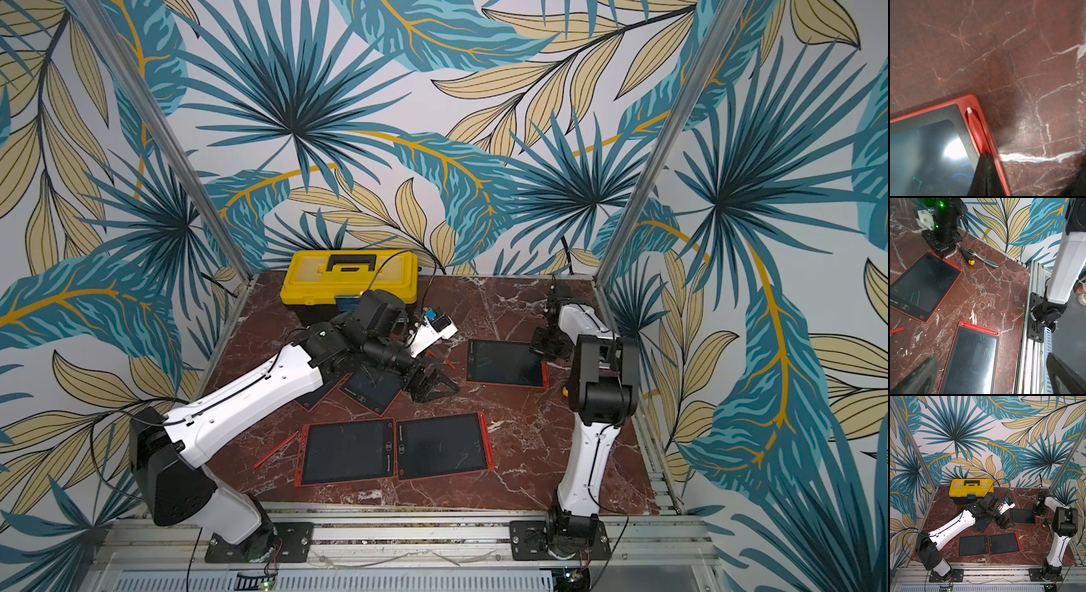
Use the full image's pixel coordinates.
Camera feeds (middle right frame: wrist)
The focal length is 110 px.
Prompt: please estimate depth for the screwdriver at (967, 255)
Measure in inches.
Response: About 17.6in

Prompt: Does the gap between the lens and the ratchet at (985, 261) exceed 7.8in?
Response: Yes

Prompt: Tell me how far it is between the screwdriver at (967, 255) and the surface at (902, 367). Measure in inches.
Response: About 14.9in

